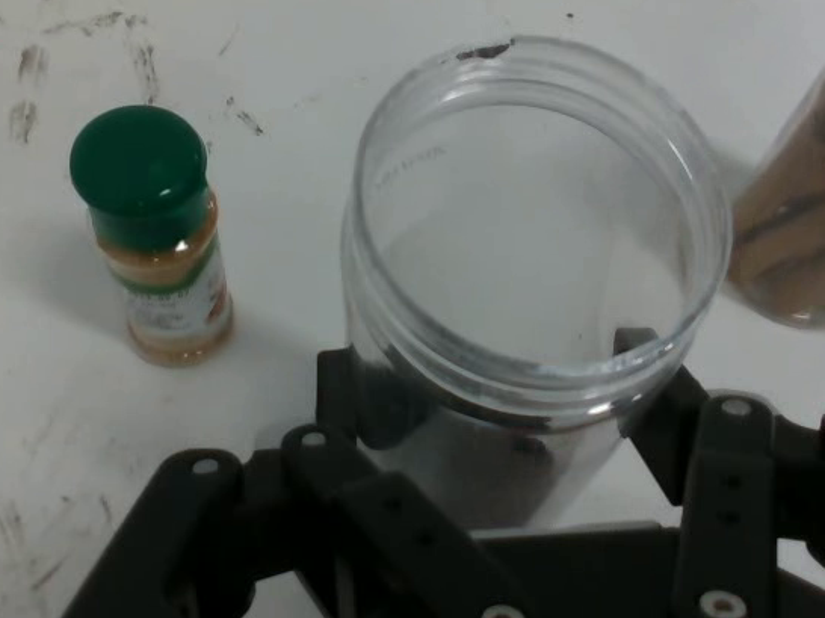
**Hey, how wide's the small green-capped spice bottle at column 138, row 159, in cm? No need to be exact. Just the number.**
3

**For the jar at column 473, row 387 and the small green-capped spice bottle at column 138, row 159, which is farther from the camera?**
small green-capped spice bottle

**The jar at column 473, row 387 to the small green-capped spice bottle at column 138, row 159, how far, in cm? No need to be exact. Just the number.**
13

